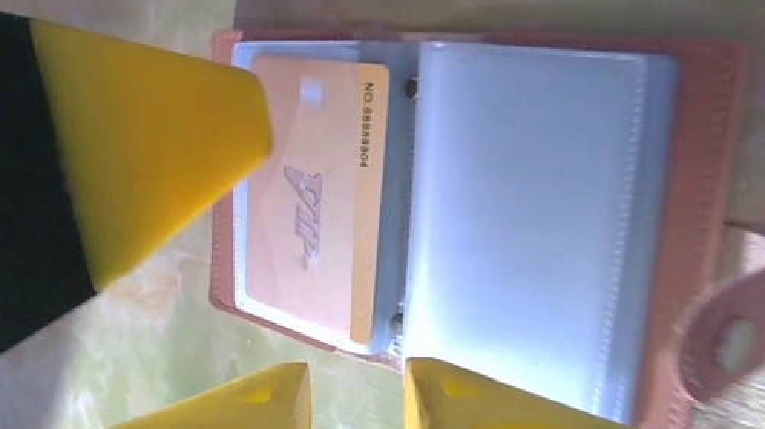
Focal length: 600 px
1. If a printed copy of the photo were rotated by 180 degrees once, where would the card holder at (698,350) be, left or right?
left
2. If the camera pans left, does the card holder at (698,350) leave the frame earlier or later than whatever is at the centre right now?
earlier
